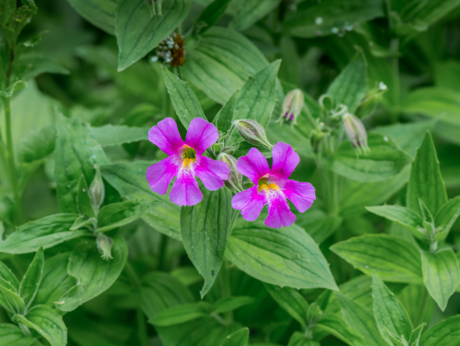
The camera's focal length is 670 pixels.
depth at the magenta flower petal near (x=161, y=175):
10.1 inches.
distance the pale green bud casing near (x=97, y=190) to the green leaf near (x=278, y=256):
3.4 inches.
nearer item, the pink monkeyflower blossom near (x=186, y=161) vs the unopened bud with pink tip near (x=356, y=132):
The pink monkeyflower blossom.
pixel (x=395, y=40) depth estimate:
16.0 inches.
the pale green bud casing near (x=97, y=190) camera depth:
11.8 inches.
